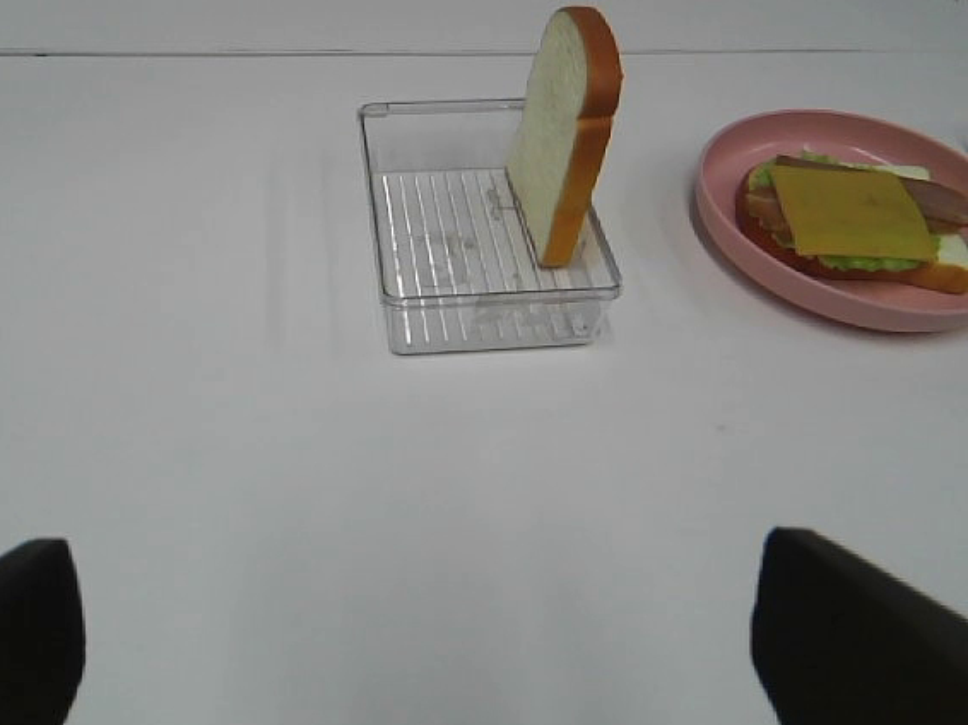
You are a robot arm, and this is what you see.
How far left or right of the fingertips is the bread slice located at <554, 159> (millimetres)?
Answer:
right 87mm
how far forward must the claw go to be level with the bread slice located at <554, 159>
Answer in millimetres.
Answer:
405mm
